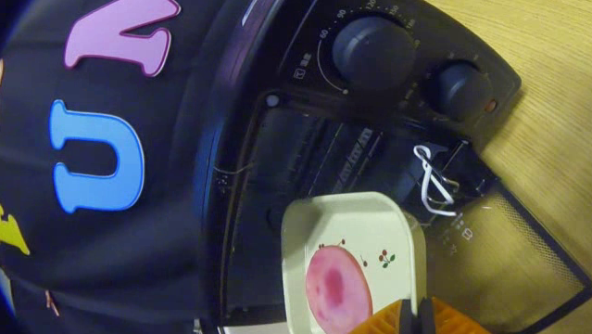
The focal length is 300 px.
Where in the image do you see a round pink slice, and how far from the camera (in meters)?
(338,289), 0.198 meters

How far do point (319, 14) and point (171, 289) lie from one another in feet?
3.527

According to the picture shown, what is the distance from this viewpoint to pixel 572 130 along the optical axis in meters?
0.145

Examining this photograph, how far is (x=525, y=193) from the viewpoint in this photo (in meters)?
0.178

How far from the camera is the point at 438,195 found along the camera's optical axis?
185mm

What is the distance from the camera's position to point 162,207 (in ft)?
2.535

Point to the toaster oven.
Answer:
(332, 140)

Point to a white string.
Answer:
(430, 180)

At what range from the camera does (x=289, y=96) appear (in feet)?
0.440

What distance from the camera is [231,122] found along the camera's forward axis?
0.136 meters

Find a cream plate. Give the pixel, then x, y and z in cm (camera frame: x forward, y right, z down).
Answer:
[355,244], at (19.0, 3.7, 5.8)

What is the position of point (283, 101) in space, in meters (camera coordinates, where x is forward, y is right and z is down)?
(0.136, -0.007, -0.033)

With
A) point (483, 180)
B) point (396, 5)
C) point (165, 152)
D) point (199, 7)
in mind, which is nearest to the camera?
point (396, 5)

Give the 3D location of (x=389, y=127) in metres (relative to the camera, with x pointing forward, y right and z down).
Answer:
(0.164, 0.052, -0.026)

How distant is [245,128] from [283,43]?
1.82 inches

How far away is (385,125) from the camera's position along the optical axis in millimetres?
163

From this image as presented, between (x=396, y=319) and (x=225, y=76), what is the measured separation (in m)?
0.154

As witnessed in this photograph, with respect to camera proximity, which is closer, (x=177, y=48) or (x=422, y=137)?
(x=422, y=137)

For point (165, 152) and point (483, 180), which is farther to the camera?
point (165, 152)

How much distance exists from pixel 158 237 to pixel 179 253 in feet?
0.308

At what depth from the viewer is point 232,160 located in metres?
0.148
